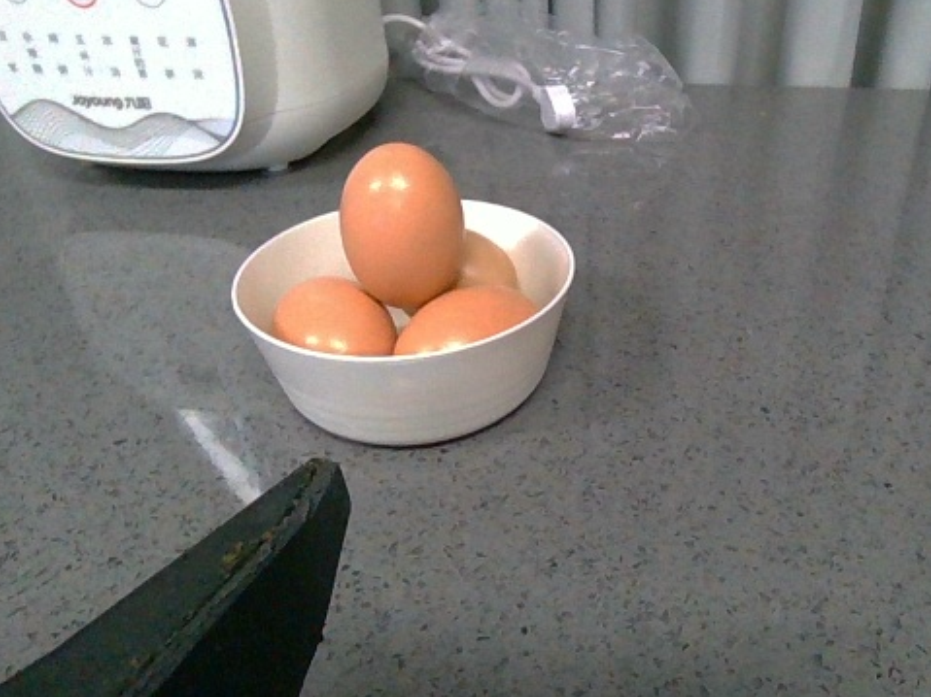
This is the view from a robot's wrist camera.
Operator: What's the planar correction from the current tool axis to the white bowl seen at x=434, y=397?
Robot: 55 mm to the left, 75 mm down
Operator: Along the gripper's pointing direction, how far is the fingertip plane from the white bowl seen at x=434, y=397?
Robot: 120 mm
